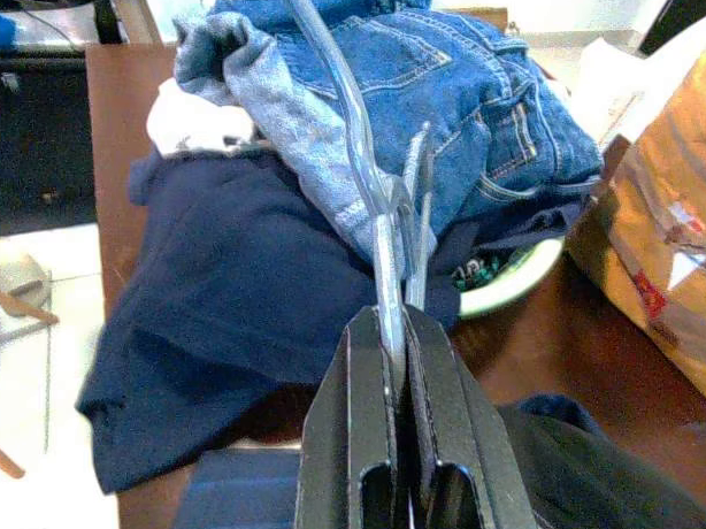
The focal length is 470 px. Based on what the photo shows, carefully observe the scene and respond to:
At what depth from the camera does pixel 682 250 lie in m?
0.33

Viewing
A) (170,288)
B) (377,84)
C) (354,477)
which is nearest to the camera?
(354,477)

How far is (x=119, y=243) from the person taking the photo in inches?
16.38

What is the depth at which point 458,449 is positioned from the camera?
66 mm

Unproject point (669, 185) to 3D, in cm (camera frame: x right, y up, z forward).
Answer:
(22.4, 5.6, 32.9)

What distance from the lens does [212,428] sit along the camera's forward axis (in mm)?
292

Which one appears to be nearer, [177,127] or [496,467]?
[496,467]

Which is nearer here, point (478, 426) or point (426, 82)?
point (478, 426)

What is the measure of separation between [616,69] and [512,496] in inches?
23.30

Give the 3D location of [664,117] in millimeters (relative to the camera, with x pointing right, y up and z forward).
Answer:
(223, 105, 333)

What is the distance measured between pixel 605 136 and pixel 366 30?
334mm

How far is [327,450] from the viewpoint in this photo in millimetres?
70

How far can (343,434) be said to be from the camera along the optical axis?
2.80 inches

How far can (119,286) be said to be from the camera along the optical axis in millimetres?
387

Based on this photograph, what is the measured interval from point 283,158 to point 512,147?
0.18m

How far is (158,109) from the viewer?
31.7cm

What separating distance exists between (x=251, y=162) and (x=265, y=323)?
112mm

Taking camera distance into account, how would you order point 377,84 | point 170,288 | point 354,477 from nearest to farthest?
point 354,477 → point 170,288 → point 377,84

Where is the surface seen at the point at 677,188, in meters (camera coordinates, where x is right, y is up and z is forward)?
(0.224, 0.053, 0.322)

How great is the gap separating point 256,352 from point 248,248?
0.06 m

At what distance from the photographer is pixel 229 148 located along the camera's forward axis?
0.31 m

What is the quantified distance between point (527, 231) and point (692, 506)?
0.20m

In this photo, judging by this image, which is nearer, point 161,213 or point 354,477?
point 354,477
